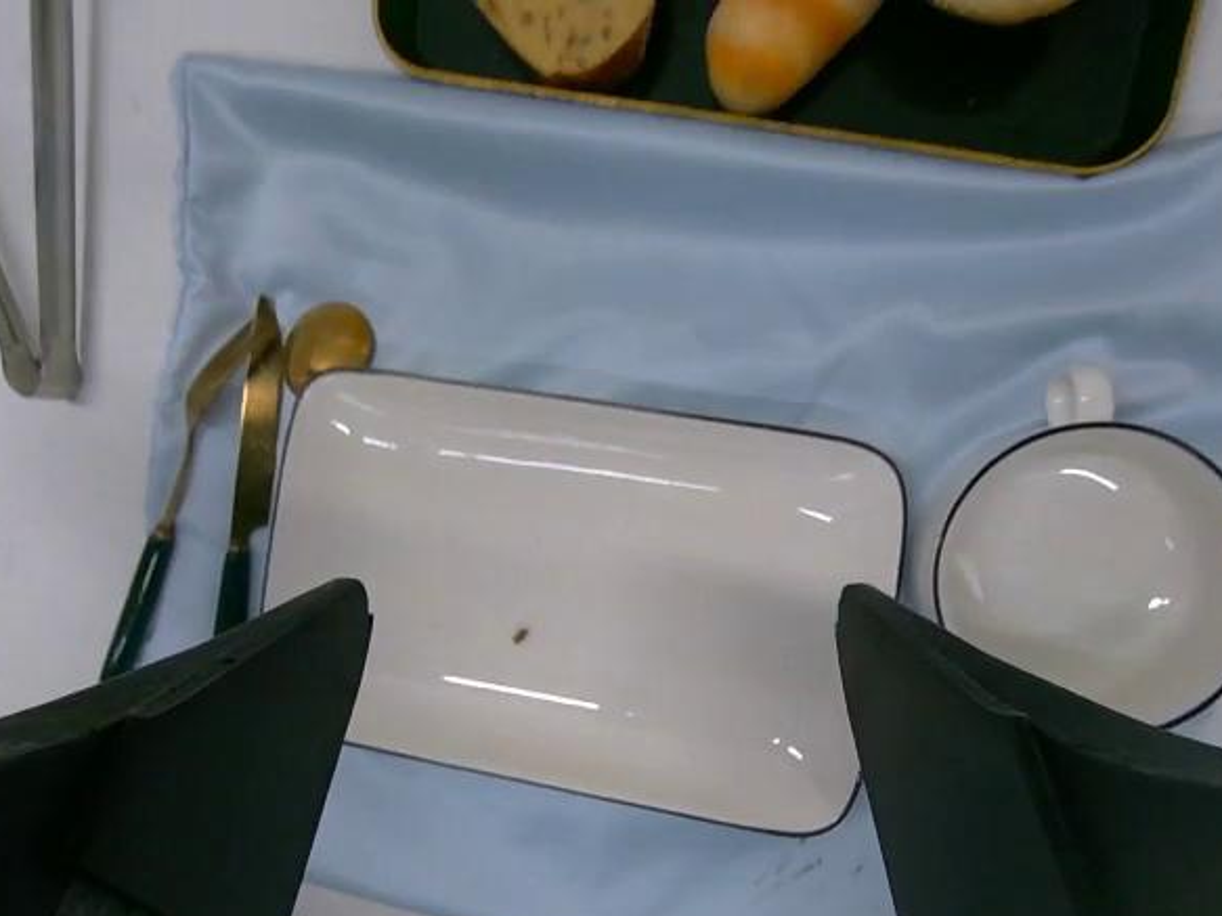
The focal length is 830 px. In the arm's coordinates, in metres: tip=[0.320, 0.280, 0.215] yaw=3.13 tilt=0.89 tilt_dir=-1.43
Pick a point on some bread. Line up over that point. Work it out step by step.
Bread: at (581, 42)
Spot straight below the gripper: (703, 547)
Error right in the image: about -0.046 m
Error up in the image: about 0.198 m
Image right, in the arm's axes = (cos(yaw), sin(yaw)) = (cos(3.13), sin(3.13)) = (-1.000, 0.012)
Image up, in the arm's axes = (-sin(yaw), cos(yaw)) = (-0.012, -1.000)
Move = error right * image right + error up * image up = -0.046 * (-1.000, 0.012) + 0.198 * (-0.012, -1.000) = (0.044, -0.199) m
New position = tip + move = (0.320, 0.280) + (0.044, -0.199) = (0.364, 0.081) m
Length of the move = sqrt(0.044^2 + (-0.199)^2) = 0.204 m
Lined up before the move (within 0.02 m)? 0.204 >= 0.02, so no
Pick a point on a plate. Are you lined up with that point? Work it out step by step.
Plate: at (604, 585)
Spot straight below the gripper: (703, 547)
Error right in the image: about -0.041 m
Error up in the image: about -0.016 m
Image right, in the arm's axes = (cos(yaw), sin(yaw)) = (cos(3.13), sin(3.13)) = (-1.000, 0.012)
Image up, in the arm's axes = (-sin(yaw), cos(yaw)) = (-0.012, -1.000)
Move = error right * image right + error up * image up = -0.041 * (-1.000, 0.012) + (-0.016) * (-0.012, -1.000) = (0.041, 0.016) m
New position = tip + move = (0.320, 0.280) + (0.041, 0.016) = (0.361, 0.296) m
Length of the move = sqrt(0.041^2 + 0.016^2) = 0.044 m
Lined up (within 0.02 m)? 0.044 >= 0.02, so no
